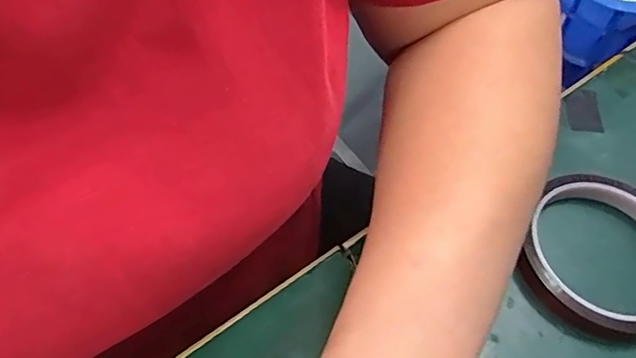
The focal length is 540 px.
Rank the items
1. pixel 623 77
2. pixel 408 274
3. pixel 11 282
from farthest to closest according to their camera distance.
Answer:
1. pixel 623 77
2. pixel 408 274
3. pixel 11 282

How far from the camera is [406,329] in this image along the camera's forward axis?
0.632ft

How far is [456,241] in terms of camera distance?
21.4 cm

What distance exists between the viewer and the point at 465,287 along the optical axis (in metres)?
0.211

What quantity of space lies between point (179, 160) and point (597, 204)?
25.9 cm

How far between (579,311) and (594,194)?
8.0 cm

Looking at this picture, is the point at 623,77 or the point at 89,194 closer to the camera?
the point at 89,194

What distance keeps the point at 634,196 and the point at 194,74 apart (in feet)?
0.889

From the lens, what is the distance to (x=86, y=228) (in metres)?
0.185

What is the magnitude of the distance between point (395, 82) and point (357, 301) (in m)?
0.122

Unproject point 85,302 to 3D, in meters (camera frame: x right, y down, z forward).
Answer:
(-0.084, 0.044, 0.195)

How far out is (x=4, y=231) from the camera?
0.169 m

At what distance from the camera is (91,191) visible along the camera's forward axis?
180 mm

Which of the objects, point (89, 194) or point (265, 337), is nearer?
point (89, 194)

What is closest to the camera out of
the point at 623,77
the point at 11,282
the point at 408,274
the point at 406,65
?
the point at 11,282

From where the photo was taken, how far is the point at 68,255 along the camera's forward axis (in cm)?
18.4

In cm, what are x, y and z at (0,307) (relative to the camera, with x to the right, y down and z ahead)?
(-10.4, 4.2, 17.7)

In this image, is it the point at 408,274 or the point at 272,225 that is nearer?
the point at 408,274

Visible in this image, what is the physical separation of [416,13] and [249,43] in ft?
0.371

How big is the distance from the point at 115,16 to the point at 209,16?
2.9cm

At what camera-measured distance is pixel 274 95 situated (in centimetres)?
20.0

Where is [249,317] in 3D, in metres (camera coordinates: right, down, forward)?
(-0.036, 0.072, 0.287)

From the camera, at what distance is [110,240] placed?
0.191 metres
